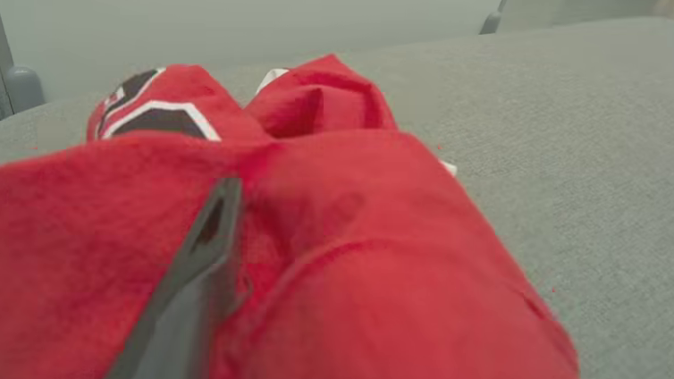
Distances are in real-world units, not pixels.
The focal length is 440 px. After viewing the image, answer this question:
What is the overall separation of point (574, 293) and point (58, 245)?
0.883 ft

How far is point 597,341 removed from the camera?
254mm

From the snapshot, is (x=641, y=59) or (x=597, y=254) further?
(x=641, y=59)

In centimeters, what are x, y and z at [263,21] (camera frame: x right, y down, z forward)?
(-12.0, -27.9, 69.7)

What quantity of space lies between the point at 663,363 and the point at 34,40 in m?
0.689

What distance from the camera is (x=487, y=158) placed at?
0.345 m

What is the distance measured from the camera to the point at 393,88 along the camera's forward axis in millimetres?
390

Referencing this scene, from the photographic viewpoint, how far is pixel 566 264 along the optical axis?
286mm

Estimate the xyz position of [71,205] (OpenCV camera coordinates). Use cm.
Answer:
(-5.8, 0.4, 8.9)

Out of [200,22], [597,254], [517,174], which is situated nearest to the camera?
[597,254]

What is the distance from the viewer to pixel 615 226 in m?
0.321

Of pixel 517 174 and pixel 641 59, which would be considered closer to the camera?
pixel 517 174

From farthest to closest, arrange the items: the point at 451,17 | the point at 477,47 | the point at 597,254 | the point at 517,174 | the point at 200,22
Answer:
1. the point at 451,17
2. the point at 200,22
3. the point at 477,47
4. the point at 517,174
5. the point at 597,254

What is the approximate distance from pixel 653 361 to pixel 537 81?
0.277 metres

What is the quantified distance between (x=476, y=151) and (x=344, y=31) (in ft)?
1.777

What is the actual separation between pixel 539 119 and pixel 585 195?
0.292 ft

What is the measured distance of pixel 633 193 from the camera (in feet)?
1.153

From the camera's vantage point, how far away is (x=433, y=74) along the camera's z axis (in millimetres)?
424

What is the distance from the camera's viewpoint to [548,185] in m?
0.336

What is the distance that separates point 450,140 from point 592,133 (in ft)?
0.445

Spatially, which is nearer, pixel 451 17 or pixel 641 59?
pixel 641 59

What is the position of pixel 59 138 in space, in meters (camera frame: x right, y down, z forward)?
(-0.199, -0.036, 0.287)

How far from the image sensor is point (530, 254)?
0.285 metres
